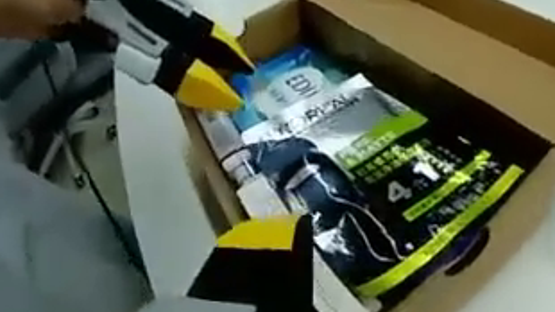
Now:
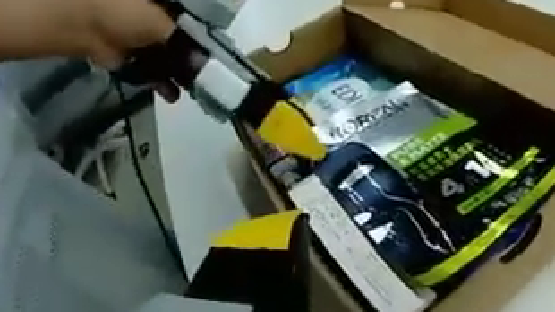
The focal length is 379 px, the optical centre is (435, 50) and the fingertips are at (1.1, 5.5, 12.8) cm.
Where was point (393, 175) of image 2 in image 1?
[339, 176]
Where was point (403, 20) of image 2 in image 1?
[358, 8]
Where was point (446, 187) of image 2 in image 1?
[393, 191]
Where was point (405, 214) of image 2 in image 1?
[350, 219]
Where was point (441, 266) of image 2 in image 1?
[386, 275]
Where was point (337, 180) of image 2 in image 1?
[283, 179]
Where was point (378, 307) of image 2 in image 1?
out of view
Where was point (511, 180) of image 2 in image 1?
[460, 185]
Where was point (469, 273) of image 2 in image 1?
[418, 282]
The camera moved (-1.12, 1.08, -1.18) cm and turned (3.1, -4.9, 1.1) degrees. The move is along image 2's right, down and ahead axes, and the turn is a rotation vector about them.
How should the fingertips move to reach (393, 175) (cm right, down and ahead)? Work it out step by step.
Same point in image 1: (339, 176)
Lens distortion: too large to triangulate
Depth by eye ≈ 22.0 cm
Right of the camera ≈ -2.5 cm
Down from the camera ≈ 7.6 cm
From the fingertips = (right, down, depth) - fingertips = (-2.5, 7.6, 22.0) - (1.1, 5.5, 12.8) = (-3.6, 2.1, 9.2) cm
If I closed now, would that point be between the fingertips? no
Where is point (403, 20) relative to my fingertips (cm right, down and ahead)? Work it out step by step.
Same point in image 1: (358, 8)
Lens distortion: too large to triangulate
Depth by eye ≈ 37.5 cm
Right of the camera = (x - centre x) · depth / focal length = (403 - 435) · 37.5 / 379 = -3.2 cm
Down from the camera = (y - centre y) · depth / focal length = (20 - 50) · 37.5 / 379 = -3.0 cm
From the fingertips = (right, down, depth) - fingertips = (-3.2, -3.0, 37.5) - (1.1, 5.5, 12.8) = (-4.3, -8.5, 24.7) cm
If I closed now, would that point be between the fingertips? no
